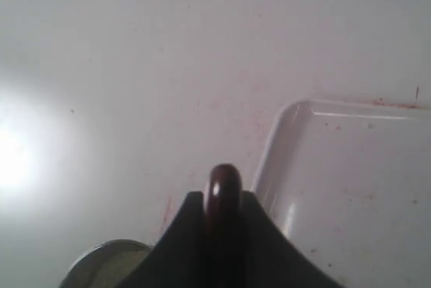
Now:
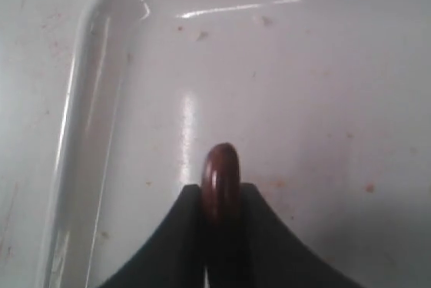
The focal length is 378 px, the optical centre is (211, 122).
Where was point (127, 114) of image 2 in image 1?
[294, 159]
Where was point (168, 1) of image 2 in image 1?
[321, 112]
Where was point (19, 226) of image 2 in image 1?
hidden
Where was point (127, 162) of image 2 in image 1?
[292, 181]
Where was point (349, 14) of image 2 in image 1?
[409, 127]
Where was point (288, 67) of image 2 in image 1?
[379, 146]
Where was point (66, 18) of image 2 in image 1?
[265, 114]
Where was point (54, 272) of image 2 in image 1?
hidden
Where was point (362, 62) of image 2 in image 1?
[414, 148]
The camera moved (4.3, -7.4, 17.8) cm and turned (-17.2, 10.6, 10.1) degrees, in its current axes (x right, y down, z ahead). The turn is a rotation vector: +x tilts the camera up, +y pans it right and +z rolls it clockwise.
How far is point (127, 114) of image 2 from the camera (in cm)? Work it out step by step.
Same point in image 1: (294, 159)
Lens distortion: small
Without the rotation = (294, 159) rotated by (17.2, -10.6, -10.1) degrees = (219, 36)
Disparity in x = 219 - 127 = 92 px
Pixels from centre = 219 - 211 = 8 px
Depth = (focal length * move right - pixels from centre * move ahead) / disparity = (378 * 4.3 - 8 * 17.8) / 92 = (1625.4 - 142.4) / 92 = 1483 / 92 = 16.1 cm
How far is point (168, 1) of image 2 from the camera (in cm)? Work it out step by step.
Same point in image 1: (321, 112)
Lens distortion: small
Without the rotation = (321, 112) rotated by (17.2, -10.6, -10.1) degrees = (239, -17)
Disparity in x = 239 - 168 = 71 px
Pixels from centre = 239 - 211 = 28 px
Depth = (focal length * move right - pixels from centre * move ahead) / disparity = (378 * 4.3 - 28 * 17.8) / 71 = (1625.4 - 498.4) / 71 = 1127 / 71 = 15.9 cm
